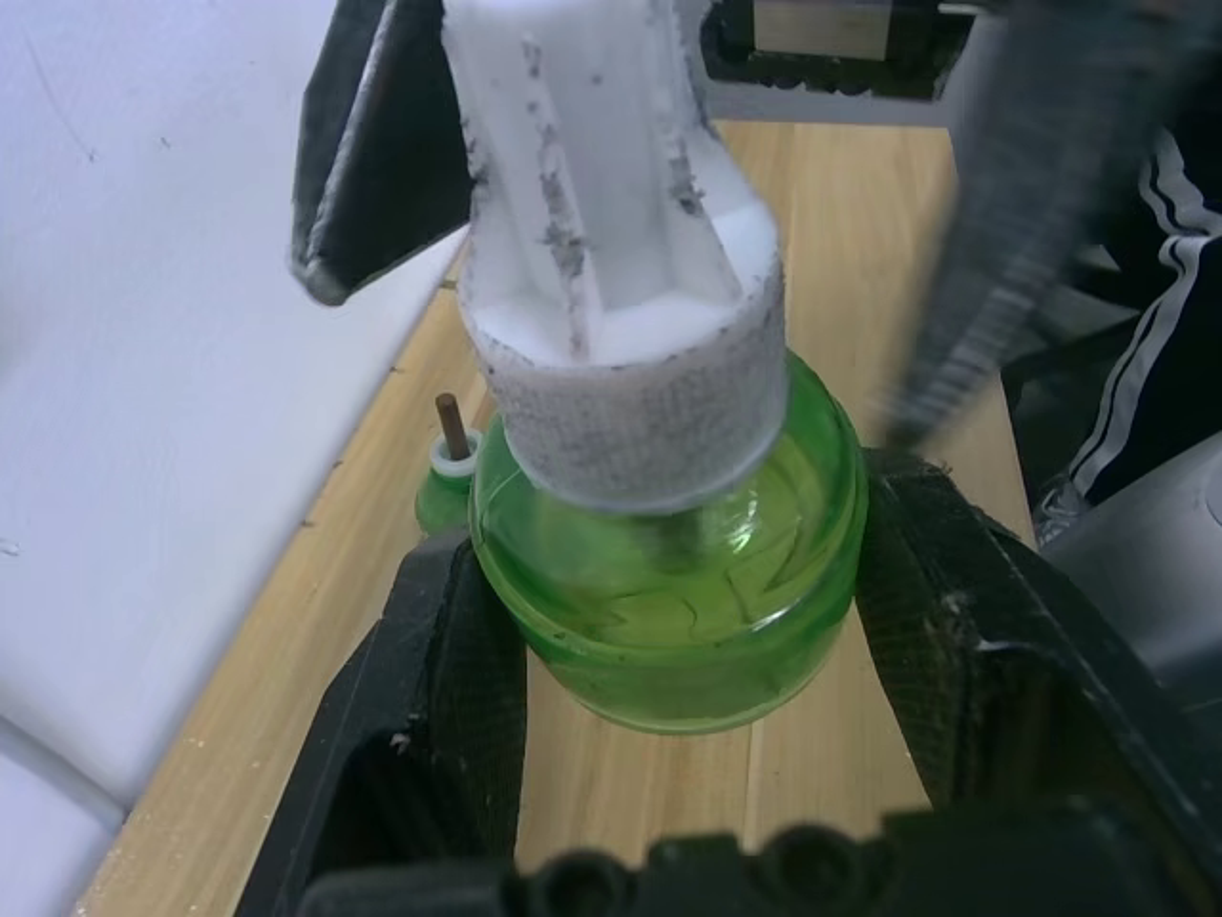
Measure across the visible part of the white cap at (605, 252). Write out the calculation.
Actual span ~ 2.5 cm
Endpoints: (466, 262), (776, 241)
Span in pixels = sqrt((776 - 466)**2 + (262 - 241)**2) = 311 px
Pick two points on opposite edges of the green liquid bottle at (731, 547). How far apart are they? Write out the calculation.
Actual span ~ 3.8 cm
Endpoints: (501, 597), (863, 519)
Span in pixels = sqrt((863 - 501)**2 + (597 - 519)**2) = 370 px
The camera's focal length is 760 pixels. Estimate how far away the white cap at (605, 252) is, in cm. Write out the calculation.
Distance = focal length * actual span / span in pixels = 760 * 2.5 / 311 = 6.1 cm
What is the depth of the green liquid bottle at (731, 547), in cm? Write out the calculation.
Distance = focal length * actual span / span in pixels = 760 * 3.8 / 370 = 7.8 cm
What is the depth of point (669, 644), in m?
0.072
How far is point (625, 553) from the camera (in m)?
0.071
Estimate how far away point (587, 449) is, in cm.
6.1
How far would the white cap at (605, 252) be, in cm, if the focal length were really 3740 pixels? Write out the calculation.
Distance = focal length * actual span / span in pixels = 3740 * 2.5 / 311 = 30.1 cm
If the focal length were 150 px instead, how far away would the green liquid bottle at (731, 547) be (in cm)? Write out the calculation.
Distance = focal length * actual span / span in pixels = 150 * 3.8 / 370 = 1.5 cm
